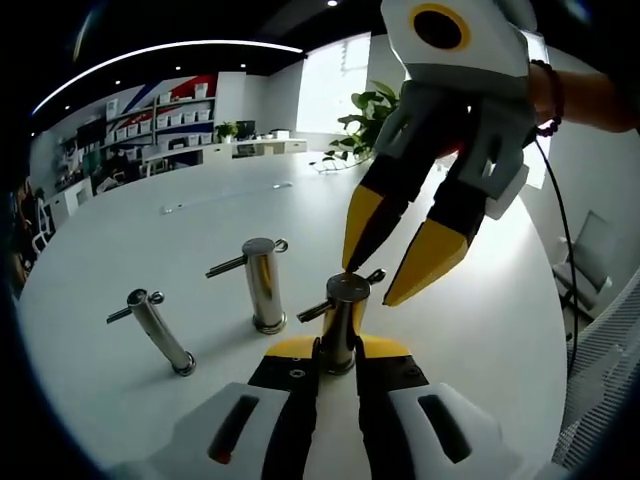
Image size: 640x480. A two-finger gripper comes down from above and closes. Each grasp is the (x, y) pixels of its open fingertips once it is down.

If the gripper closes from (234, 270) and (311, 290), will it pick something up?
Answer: Yes

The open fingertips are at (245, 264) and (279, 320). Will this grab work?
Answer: Yes

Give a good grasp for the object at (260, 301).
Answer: [[240, 281], [289, 294]]

